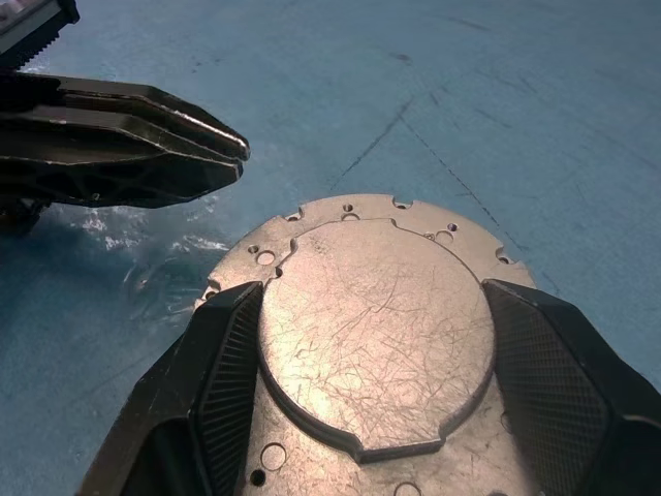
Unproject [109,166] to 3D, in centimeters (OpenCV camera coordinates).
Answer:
(-5.6, -2.1, 10.4)

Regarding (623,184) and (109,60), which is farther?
(109,60)

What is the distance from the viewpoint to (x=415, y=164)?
7.13 inches

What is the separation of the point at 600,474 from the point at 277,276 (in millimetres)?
75

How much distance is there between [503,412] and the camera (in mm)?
85

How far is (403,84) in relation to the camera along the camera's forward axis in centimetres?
21.3

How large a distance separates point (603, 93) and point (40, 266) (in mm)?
277

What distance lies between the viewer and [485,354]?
3.44 inches

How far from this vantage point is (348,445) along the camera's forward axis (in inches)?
3.09

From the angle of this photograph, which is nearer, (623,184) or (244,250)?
(244,250)

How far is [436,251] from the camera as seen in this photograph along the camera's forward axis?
10.4cm

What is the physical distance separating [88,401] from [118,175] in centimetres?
7.0

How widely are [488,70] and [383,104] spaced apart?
68mm

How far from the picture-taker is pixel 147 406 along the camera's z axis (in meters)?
0.061

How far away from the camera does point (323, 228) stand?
11.0 cm

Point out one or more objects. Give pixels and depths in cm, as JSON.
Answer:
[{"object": "lid", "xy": [372, 331], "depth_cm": 9.1}]

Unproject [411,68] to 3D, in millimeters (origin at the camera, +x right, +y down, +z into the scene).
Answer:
(46, -99, 221)

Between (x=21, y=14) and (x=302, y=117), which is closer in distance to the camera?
(x=21, y=14)
